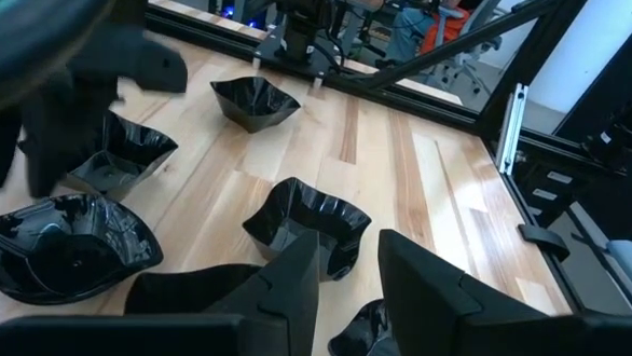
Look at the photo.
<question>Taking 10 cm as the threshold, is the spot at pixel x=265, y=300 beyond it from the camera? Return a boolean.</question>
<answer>False</answer>
